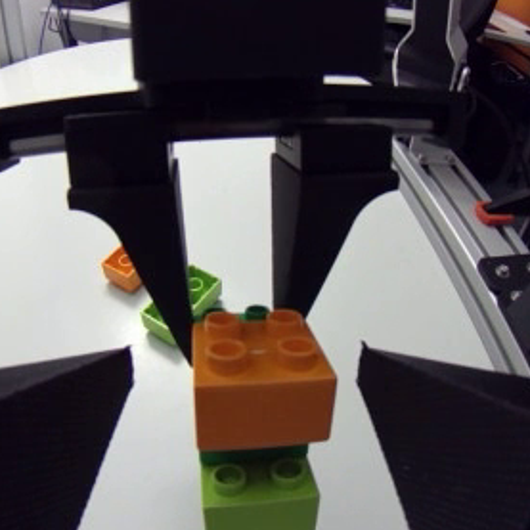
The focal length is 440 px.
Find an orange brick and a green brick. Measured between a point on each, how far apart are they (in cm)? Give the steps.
Orange brick: at (265, 374), depth: about 9.5 cm
Green brick: at (259, 494), depth: about 12.1 cm
Offset in the image plane: about 4.9 cm
Depth offset = 12.1 - 9.5 = 2.6 cm
Distance = sqrt(offset in the image plane^2 + depth offset^2) = sqrt(4.9^2 + 2.6^2) = 5.5 cm
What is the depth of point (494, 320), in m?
0.30
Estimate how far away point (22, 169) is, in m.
0.50
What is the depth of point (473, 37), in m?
0.92
